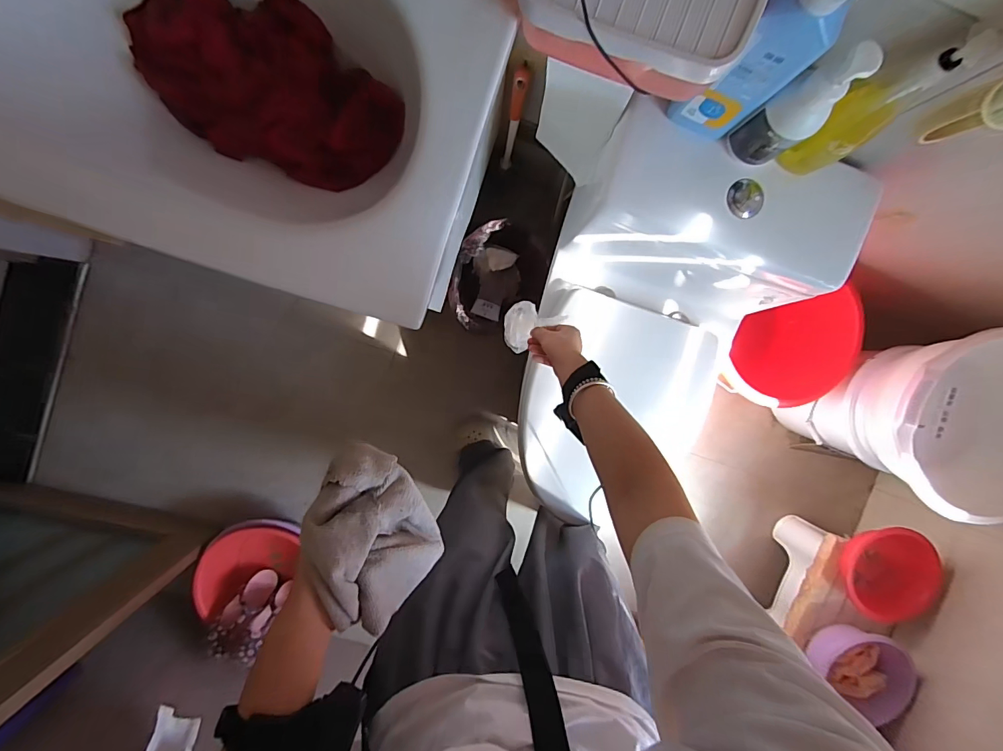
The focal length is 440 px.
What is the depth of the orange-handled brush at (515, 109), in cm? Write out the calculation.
Edges: (524, 62), (505, 169)
True span parallel to the image plane ≈ 22.3 cm
Apparent span = √((524 − 505)² + (169 − 62)²) = 109 px
Distance = focal length × true span ÷ apparent span = 440 × 22.3 ÷ 109 = 90.0 cm
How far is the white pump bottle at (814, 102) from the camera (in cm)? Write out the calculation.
Edges: (739, 159), (880, 46)
True span parallel to the image plane ≈ 22.7 cm
Apparent span = √((880 − 739)² + (159 − 46)²) = 181 px
Distance = focal length × true span ÷ apparent span = 440 × 22.7 ÷ 181 = 55.2 cm
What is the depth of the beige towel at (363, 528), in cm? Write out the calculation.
Edges: (411, 476), (318, 599)
True span parallel to the image plane ≈ 14.5 cm
Apparent span = √((411 − 318)² + (599 − 476)²) = 154 px
Distance = focal length × true span ÷ apparent span = 440 × 14.5 ÷ 154 = 41.4 cm
